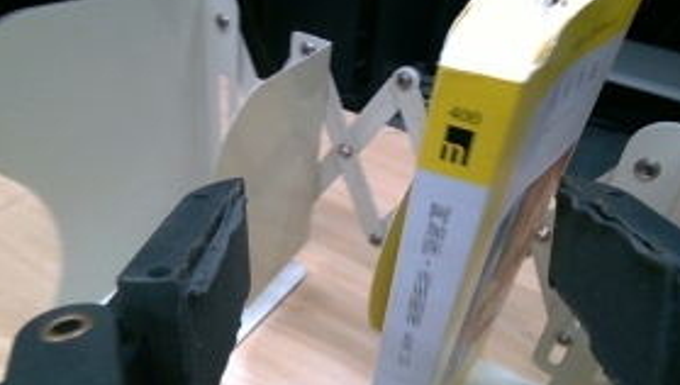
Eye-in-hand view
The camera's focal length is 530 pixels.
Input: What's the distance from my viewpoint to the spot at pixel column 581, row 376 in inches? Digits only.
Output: 10.9
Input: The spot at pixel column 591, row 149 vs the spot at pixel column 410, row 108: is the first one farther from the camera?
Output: Yes
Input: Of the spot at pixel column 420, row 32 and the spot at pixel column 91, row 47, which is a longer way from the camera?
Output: spot at pixel column 420, row 32
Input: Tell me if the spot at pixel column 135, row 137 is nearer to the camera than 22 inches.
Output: Yes
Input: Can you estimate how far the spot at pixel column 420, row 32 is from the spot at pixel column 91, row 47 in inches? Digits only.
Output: 68.5
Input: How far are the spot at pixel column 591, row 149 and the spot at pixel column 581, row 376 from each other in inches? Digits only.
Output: 70.2
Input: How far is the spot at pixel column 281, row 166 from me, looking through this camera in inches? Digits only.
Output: 10.9
